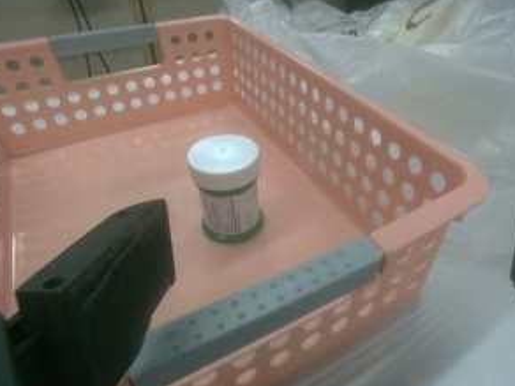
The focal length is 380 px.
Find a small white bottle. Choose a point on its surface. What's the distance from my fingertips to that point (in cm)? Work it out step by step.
Where the fingertips would meet: at (338, 216), depth: about 11.4 cm
Small white bottle: at (223, 155), depth: about 21.3 cm
Ahead = object depth - fingertip depth = 21.3 - 11.4 = 9.9 cm
Right of the fingertips: about -5.5 cm
Down from the fingertips: about -2.7 cm
Distance = sqrt(ahead^2 + right^2 + down^2) = sqrt(9.9^2 + (-5.5)^2 + (-2.7)^2) = 11.6 cm
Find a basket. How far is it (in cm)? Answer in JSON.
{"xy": [57, 150], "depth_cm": 31.4}
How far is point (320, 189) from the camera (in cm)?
27.5
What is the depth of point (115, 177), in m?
0.29
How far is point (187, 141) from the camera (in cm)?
32.7
